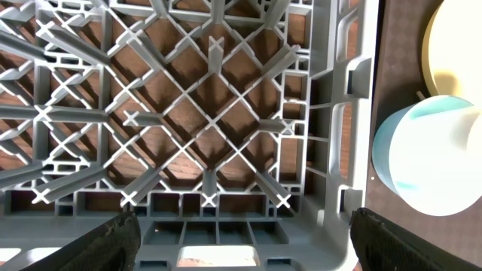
In the pointing direction, the distance still to close between the jaws and the dishwasher rack at 225,150 is 16 cm.
Compared with the jaws, the dishwasher rack at 225,150 is off to the left.
